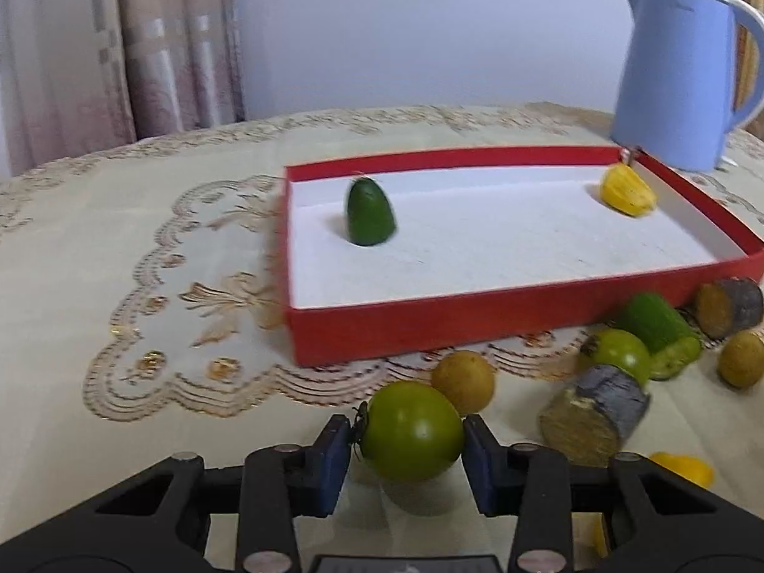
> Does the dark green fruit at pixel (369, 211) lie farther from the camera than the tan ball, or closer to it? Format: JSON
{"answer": "farther"}
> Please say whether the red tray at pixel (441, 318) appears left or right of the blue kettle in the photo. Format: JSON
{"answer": "left"}
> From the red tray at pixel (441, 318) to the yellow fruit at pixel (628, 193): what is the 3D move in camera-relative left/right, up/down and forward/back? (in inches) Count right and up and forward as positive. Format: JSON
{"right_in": 6.5, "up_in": 4.0, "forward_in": 5.0}
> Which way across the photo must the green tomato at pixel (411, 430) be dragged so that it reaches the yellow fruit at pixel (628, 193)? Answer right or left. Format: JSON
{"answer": "right"}
